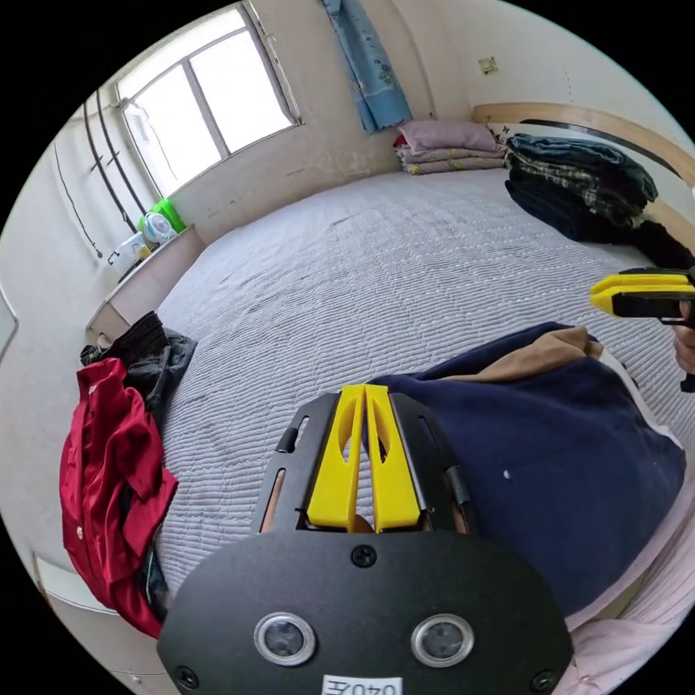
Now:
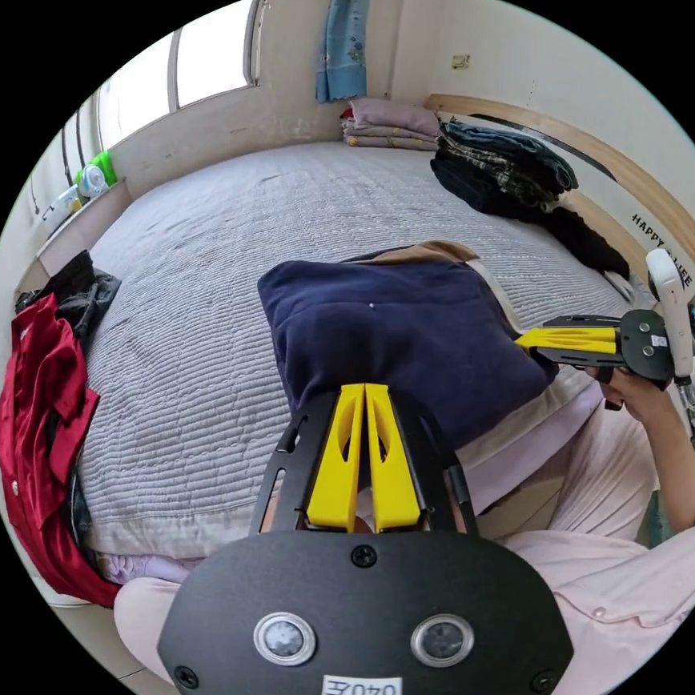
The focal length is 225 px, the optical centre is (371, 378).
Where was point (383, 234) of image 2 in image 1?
[487, 292]
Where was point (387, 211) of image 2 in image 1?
[480, 256]
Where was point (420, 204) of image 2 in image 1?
[513, 241]
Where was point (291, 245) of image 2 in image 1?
[380, 315]
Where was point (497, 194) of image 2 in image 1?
[588, 217]
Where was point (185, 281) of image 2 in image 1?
[263, 360]
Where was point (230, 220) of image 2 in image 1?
[306, 278]
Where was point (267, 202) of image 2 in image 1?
[343, 254]
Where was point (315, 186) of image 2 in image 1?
[391, 229]
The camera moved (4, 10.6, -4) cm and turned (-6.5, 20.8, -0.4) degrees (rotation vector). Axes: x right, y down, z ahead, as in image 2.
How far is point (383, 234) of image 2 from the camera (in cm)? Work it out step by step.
In image 1: (487, 292)
Lens distortion: too large to triangulate
Estimated depth ≈ 38.8 cm
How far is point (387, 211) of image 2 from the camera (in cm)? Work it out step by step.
In image 1: (480, 256)
Lens distortion: too large to triangulate
Estimated depth ≈ 45.1 cm
